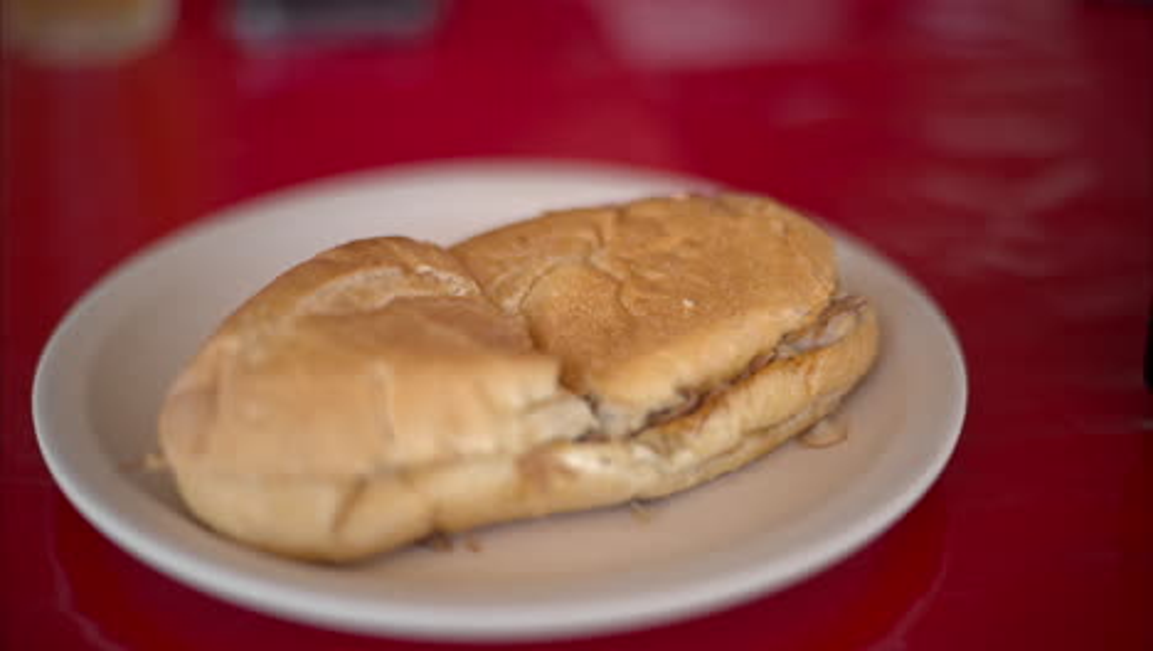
How far are the white ceramic plate at <513, 556> and the sandwich at <513, 373> from each other? [millimeters] about 45 millimetres
distance from camera to the sandwich? [millimeters] about 438 millimetres
Which has the larger distance to the camera, pixel <410, 218> or the white ceramic plate? pixel <410, 218>
